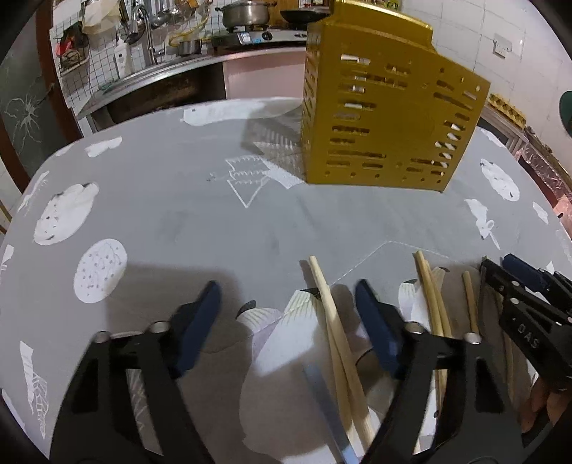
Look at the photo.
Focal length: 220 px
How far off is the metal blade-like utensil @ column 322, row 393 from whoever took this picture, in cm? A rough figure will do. 9
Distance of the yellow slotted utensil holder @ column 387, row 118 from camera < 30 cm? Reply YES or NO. YES
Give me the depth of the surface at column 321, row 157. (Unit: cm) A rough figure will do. 16
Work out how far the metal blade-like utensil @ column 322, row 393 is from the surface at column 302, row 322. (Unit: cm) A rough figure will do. 4
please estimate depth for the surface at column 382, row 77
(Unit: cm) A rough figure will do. 11
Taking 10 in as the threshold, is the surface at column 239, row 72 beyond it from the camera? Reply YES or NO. YES
